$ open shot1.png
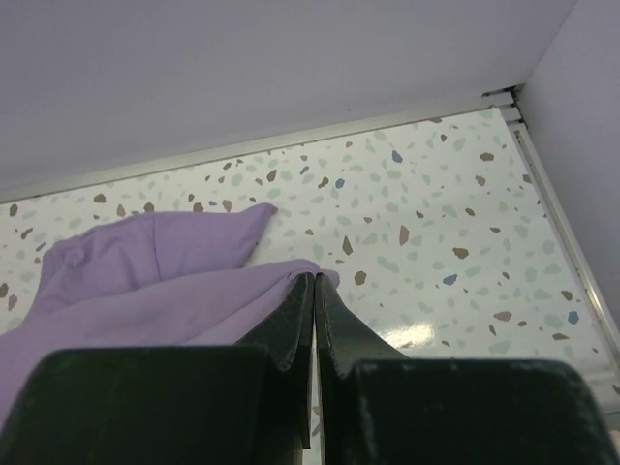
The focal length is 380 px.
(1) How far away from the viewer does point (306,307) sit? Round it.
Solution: Along the camera's viewing axis, point (306,307) is 11 cm out.
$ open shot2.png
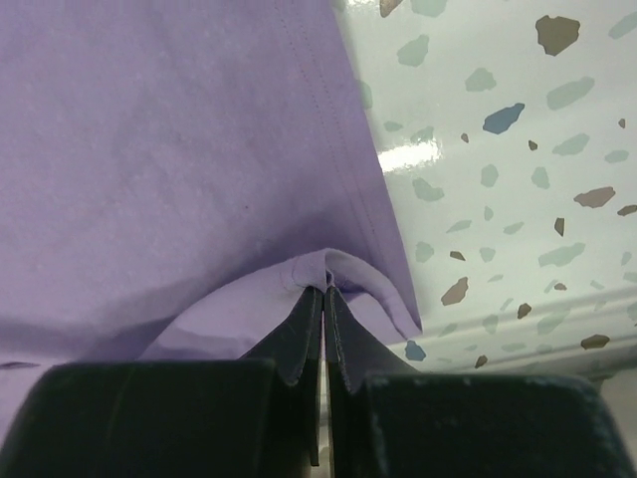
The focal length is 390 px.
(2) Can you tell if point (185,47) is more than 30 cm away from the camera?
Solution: No.
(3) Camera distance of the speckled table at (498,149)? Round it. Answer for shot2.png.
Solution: The depth of the speckled table at (498,149) is 19 cm.
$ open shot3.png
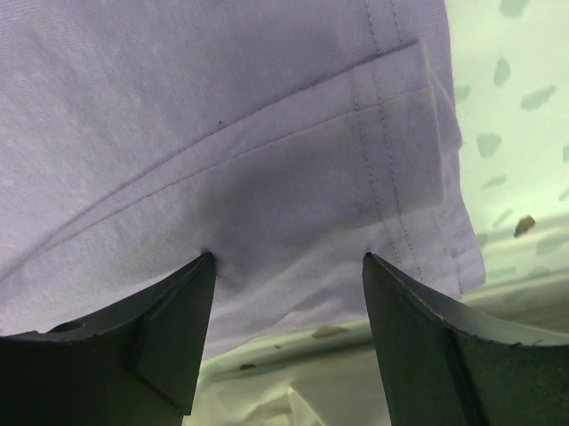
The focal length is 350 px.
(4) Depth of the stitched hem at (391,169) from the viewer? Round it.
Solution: The scene depth at the stitched hem at (391,169) is 13 cm.
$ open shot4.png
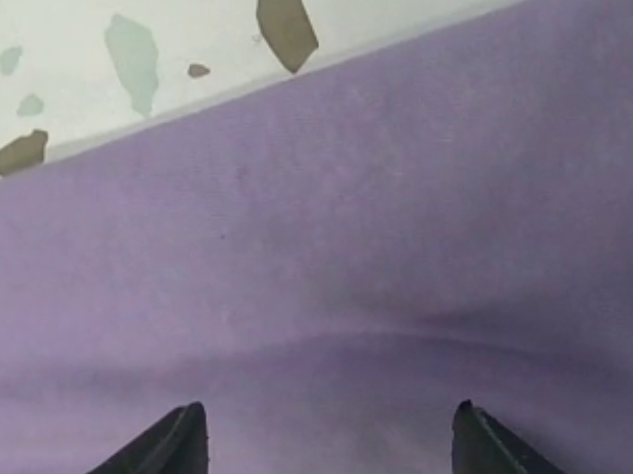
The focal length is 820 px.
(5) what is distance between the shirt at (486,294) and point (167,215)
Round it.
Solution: The distance of the shirt at (486,294) from point (167,215) is about 7 cm.
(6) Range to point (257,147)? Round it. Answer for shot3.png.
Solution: Measured from the camera, point (257,147) is 12 cm away.
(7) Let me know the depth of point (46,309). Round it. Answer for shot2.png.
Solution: The depth of point (46,309) is 23 cm.
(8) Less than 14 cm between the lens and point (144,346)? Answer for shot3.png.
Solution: Yes.
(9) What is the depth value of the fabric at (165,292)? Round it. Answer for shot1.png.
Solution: The estimated depth of the fabric at (165,292) from the camera is 46 cm.
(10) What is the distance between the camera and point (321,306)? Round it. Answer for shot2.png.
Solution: The picture puts point (321,306) at a depth of 12 cm.
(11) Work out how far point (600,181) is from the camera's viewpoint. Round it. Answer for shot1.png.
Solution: Seen from the camera, point (600,181) lies at a depth of 47 cm.
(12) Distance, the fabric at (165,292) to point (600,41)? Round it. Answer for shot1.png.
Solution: A straight line from the fabric at (165,292) to point (600,41) would be 59 cm long.
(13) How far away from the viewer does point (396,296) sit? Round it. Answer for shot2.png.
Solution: The camera is separated from point (396,296) by 23 cm.
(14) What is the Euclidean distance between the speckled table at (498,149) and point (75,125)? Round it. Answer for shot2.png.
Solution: The straight-line distance between the speckled table at (498,149) and point (75,125) is 20 cm.
